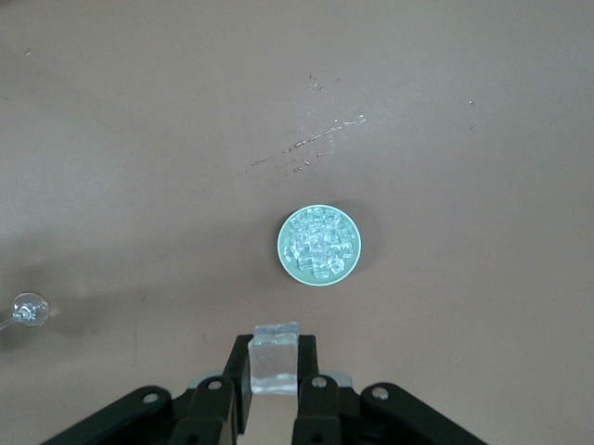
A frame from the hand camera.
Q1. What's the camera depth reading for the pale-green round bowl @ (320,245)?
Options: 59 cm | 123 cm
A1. 59 cm

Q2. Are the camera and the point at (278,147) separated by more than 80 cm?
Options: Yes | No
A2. No

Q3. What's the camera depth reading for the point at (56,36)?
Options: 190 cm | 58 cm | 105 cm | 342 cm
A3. 58 cm

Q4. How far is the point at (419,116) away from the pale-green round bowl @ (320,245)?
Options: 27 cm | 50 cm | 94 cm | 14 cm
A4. 27 cm

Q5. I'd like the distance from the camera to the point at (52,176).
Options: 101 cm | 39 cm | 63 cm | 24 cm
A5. 63 cm

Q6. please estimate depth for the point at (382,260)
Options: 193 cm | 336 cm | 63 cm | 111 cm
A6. 63 cm

